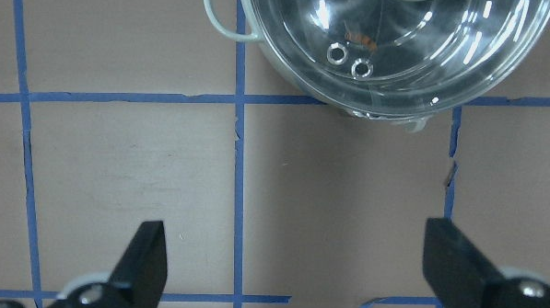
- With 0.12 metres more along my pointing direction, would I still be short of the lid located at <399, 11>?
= Yes
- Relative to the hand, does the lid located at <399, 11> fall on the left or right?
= right
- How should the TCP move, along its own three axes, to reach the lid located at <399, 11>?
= Right 0.113 metres, then up 0.095 metres, then forward 0.283 metres
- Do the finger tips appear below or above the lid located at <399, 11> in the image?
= Below
